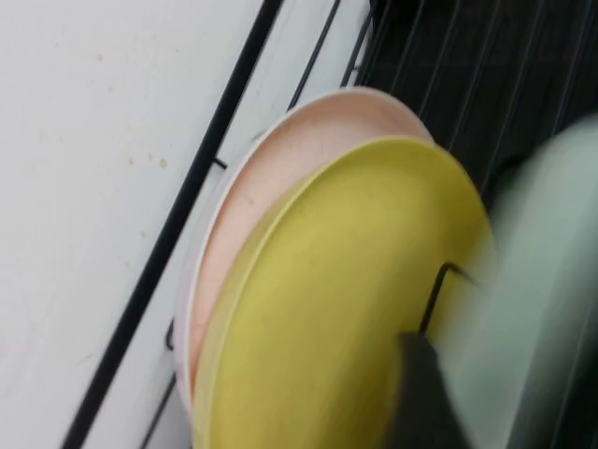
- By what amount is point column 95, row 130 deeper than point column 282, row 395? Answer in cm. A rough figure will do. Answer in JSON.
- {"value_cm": 6}
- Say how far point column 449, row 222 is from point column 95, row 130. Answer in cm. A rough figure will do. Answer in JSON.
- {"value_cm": 20}
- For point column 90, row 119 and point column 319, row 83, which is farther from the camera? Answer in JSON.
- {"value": "point column 319, row 83"}
